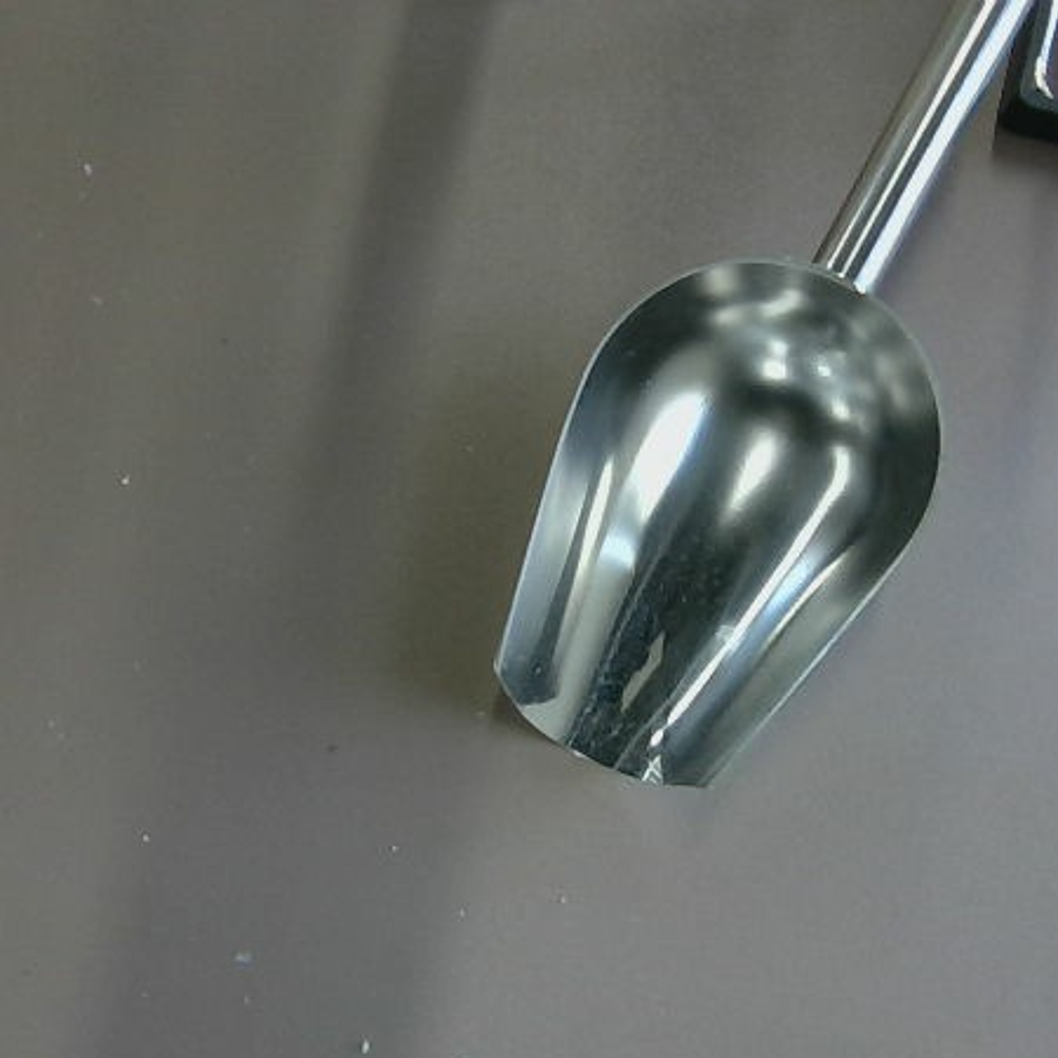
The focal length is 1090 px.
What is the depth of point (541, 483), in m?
0.319
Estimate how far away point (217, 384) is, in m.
0.315
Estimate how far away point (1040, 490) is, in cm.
32.7
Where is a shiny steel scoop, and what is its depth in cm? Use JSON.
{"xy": [720, 541], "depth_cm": 29.9}
